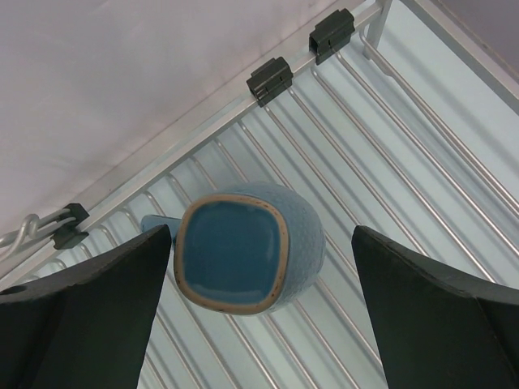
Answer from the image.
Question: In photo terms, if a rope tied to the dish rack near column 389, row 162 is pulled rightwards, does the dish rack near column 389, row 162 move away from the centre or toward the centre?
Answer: away from the centre

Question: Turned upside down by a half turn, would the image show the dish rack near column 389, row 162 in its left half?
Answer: yes

